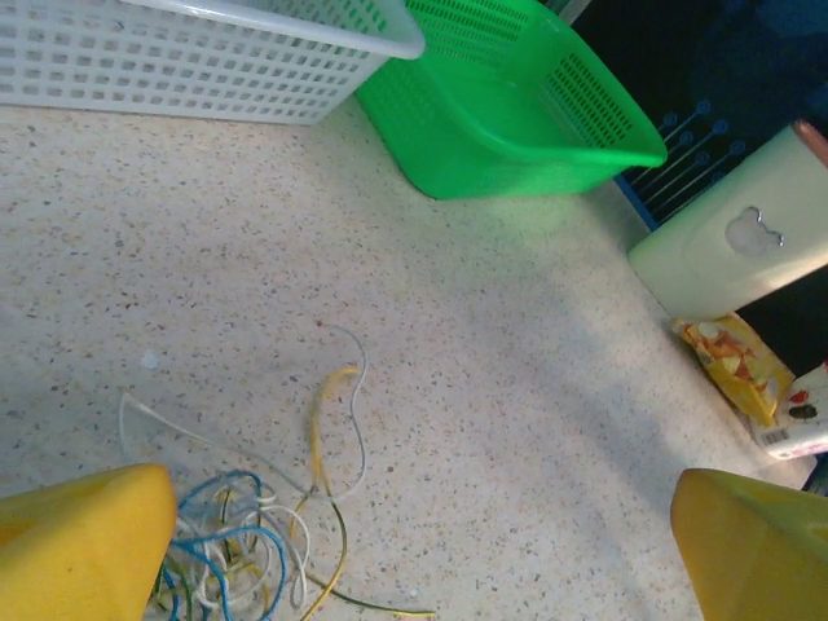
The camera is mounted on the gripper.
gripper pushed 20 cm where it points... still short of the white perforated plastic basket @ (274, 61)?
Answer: yes
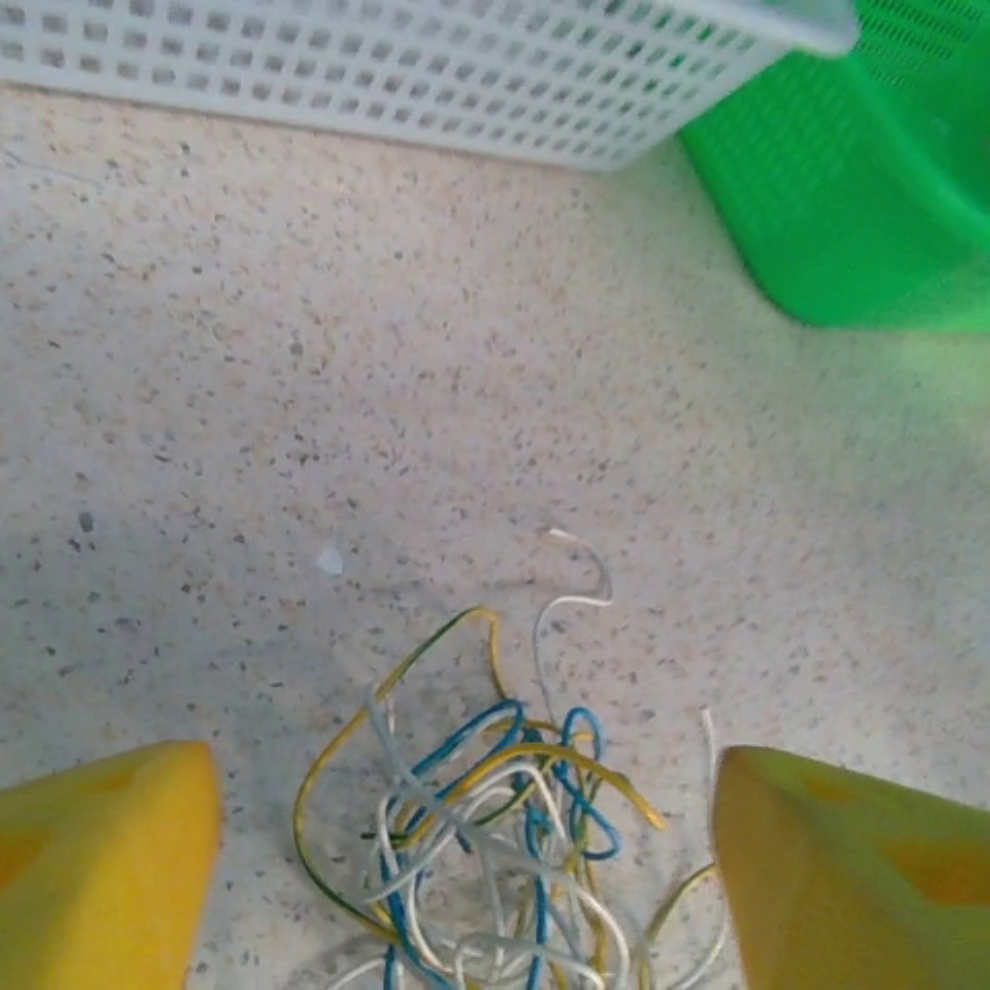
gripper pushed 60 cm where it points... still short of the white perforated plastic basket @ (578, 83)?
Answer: no
